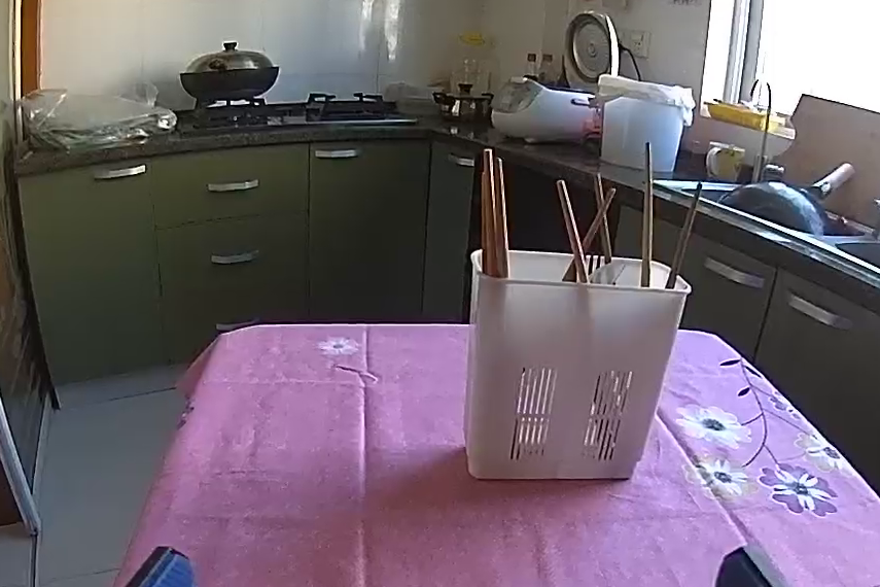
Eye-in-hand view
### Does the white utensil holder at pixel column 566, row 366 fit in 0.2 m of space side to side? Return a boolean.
True

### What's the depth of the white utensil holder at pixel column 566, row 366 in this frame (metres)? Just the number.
0.422

